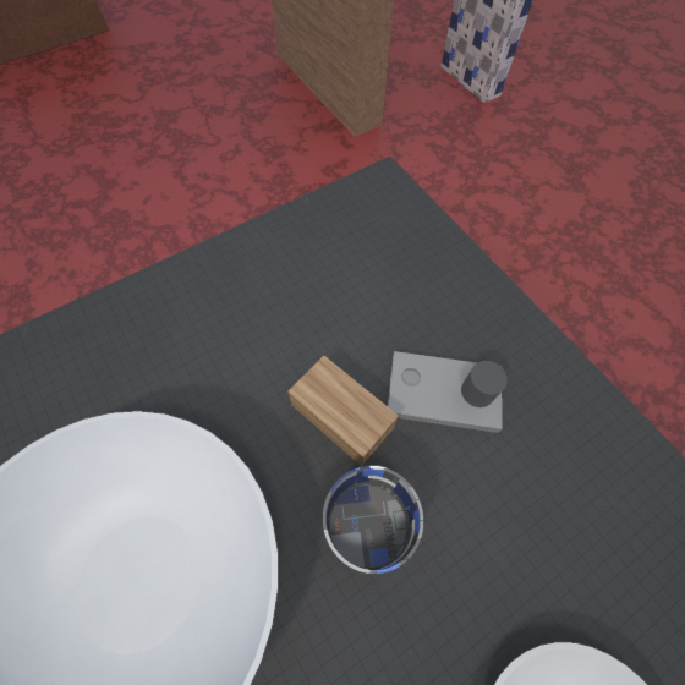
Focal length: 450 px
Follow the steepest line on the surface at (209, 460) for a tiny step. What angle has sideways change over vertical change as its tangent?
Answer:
32 degrees
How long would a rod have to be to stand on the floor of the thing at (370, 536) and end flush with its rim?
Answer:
4.8 centimetres
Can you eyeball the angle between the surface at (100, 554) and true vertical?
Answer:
90 degrees
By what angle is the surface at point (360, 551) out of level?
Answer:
0 degrees
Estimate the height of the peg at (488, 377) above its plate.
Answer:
2.6 centimetres
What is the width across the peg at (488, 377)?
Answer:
2.4 centimetres
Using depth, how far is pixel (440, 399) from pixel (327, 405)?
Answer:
8.3 centimetres
